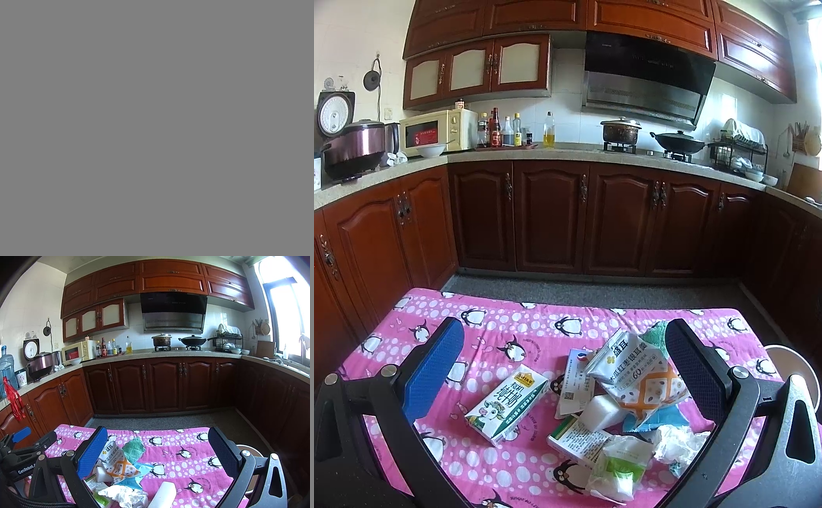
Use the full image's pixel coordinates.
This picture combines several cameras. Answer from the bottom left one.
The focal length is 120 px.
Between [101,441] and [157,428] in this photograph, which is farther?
[157,428]

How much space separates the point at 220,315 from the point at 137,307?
1.359 m

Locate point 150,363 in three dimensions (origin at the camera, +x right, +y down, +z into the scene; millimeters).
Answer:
(-66, -323, 1250)

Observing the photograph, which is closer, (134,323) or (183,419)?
(183,419)

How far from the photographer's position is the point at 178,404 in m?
1.440

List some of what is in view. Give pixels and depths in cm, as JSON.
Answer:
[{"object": "white block", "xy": [164, 494], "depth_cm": 19.6}, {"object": "green cloth", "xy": [133, 450], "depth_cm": 32.5}]

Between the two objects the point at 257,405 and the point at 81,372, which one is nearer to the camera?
the point at 257,405

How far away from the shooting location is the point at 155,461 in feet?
1.167

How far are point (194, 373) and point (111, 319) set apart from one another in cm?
127.5

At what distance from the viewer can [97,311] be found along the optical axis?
1226mm

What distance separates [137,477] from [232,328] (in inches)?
80.14

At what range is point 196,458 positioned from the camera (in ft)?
1.135

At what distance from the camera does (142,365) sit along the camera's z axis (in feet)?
4.130

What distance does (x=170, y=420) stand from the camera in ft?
4.771

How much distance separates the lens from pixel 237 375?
1280mm

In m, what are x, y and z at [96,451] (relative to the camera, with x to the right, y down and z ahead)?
(-0.051, 0.049, 0.085)

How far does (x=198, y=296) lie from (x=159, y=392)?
1.384 metres

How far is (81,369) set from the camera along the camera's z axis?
1.237 meters
